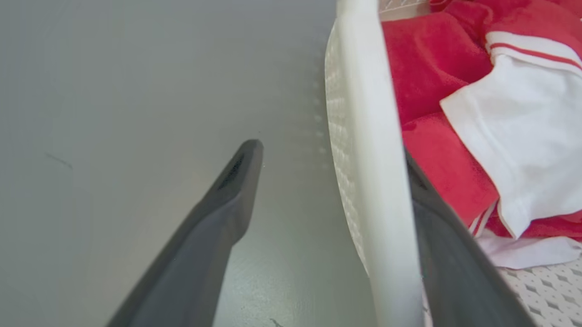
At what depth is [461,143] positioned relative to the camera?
0.161 meters

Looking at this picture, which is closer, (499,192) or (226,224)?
(226,224)

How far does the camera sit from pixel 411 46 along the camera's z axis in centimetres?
16.1

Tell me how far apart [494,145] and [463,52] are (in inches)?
2.13

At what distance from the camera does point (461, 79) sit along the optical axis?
0.522 ft

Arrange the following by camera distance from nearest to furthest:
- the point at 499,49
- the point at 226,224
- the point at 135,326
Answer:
1. the point at 135,326
2. the point at 226,224
3. the point at 499,49

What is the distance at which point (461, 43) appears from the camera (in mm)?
156

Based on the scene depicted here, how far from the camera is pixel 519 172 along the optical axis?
0.531 ft

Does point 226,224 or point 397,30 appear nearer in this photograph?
point 226,224

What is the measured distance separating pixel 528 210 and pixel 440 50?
0.348 feet

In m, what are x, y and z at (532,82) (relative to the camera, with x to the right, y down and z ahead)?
(0.130, -0.043, 0.150)

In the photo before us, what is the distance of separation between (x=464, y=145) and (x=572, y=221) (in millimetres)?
101

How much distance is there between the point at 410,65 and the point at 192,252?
0.486ft

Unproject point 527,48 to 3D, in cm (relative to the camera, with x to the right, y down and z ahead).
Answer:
(12.6, -6.0, 14.7)

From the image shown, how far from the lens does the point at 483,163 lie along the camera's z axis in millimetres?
161

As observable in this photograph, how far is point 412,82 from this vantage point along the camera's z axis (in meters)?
0.165

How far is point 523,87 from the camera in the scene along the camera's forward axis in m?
0.150

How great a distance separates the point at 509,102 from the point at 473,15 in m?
0.055

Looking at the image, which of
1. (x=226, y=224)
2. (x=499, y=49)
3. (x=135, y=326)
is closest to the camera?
(x=135, y=326)

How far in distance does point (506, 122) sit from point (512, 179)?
0.105 feet

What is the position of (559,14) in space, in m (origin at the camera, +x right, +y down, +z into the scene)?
(0.155, -0.085, 0.154)

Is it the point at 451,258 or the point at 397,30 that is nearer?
the point at 451,258

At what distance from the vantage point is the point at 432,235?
7.0 centimetres
